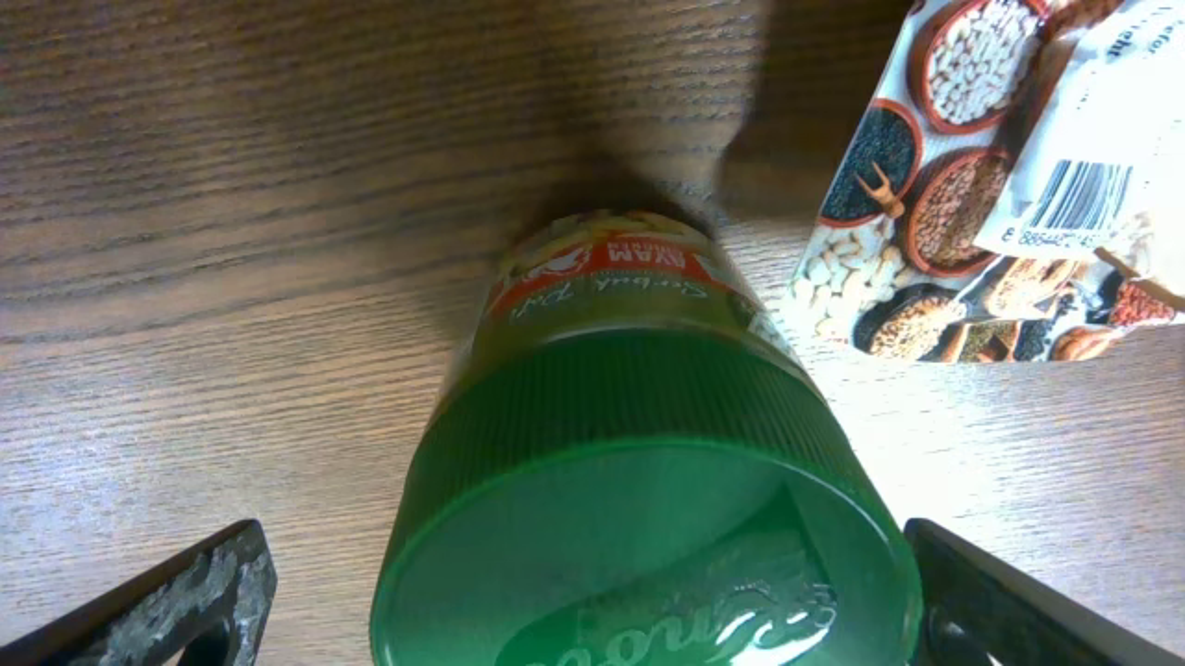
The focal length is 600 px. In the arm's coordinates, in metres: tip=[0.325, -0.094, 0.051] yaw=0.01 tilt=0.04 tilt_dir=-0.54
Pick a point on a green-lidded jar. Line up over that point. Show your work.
Green-lidded jar: pixel (643, 524)
Going straight down, the gripper lands at: (579, 363)
Error right in the image ≈ 0.005 m
Error up in the image ≈ 0.027 m, ignoring height (the point only appears below the landing spot because of the viewpoint)
Image right, in the arm's axes = (cos(yaw), sin(yaw)) = (cos(0.01), sin(0.01)) = (1.000, 0.010)
Image up, in the arm's axes = (-sin(yaw), cos(yaw)) = (-0.010, 1.000)
Move = error right * image right + error up * image up = 0.005 * (1.000, 0.010) + 0.027 * (-0.010, 1.000) = (0.005, 0.027) m
Goal = tip + move = (0.325, -0.094) + (0.005, 0.027) = (0.330, -0.067) m
Distance to move = sqrt(0.005^2 + 0.027^2) = 0.027 m
Lined up to begin with (within 0.02 m)? 0.027 >= 0.02, so no
